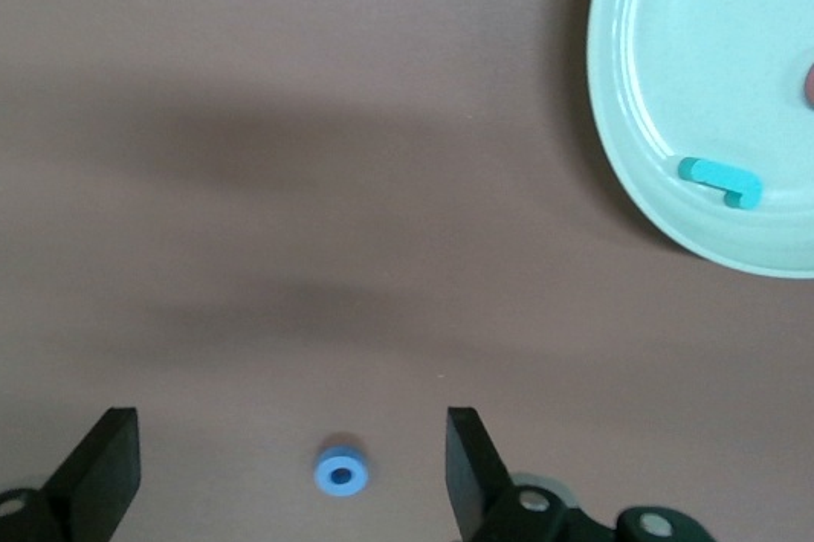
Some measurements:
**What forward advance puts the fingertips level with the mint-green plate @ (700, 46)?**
0.062m

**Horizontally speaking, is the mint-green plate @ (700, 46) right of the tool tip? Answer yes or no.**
Yes

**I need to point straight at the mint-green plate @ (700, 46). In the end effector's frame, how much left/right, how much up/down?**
Right 0.146m; up 0.114m

